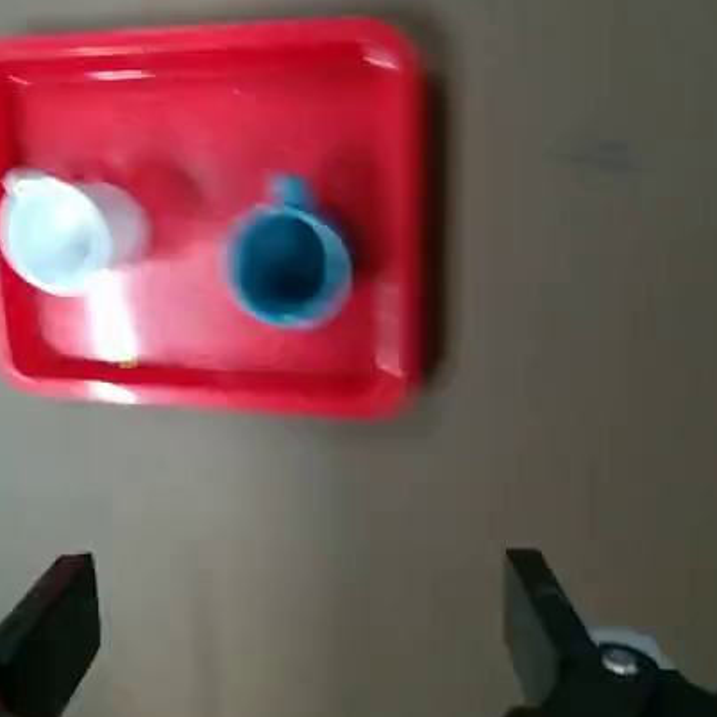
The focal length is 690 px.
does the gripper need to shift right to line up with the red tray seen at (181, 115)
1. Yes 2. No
2. No
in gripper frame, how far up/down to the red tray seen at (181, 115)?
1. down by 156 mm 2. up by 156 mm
2. up by 156 mm
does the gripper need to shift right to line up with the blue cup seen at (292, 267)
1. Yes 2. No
2. No
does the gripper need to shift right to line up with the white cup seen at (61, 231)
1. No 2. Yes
1. No
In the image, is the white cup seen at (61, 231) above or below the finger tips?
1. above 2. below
1. above
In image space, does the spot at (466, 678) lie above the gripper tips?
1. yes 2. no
2. no
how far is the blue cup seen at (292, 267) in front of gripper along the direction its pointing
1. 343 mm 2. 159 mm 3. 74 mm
1. 343 mm
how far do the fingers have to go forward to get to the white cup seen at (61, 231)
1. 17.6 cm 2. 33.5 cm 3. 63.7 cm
2. 33.5 cm
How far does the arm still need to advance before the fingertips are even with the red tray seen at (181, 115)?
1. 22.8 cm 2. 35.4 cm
2. 35.4 cm
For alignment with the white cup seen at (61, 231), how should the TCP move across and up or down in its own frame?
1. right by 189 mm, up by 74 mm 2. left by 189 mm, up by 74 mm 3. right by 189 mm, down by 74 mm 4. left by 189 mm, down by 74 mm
2. left by 189 mm, up by 74 mm
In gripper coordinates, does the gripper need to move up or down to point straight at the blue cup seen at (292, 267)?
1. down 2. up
2. up
